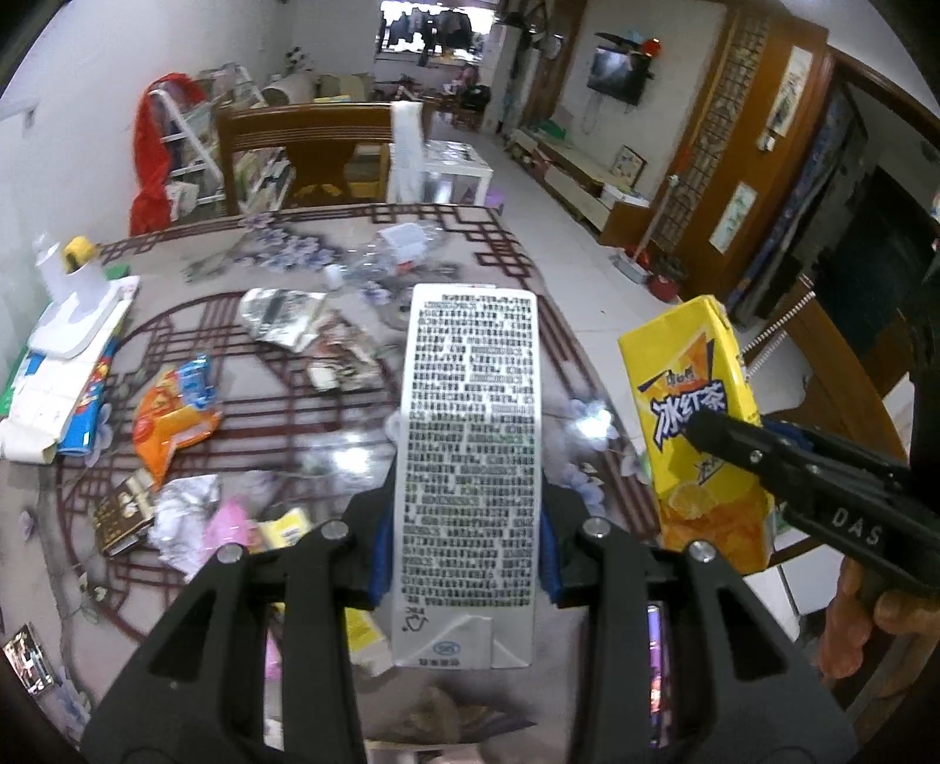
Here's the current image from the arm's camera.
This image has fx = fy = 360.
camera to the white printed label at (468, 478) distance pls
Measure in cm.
8.7
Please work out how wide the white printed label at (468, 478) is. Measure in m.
0.036
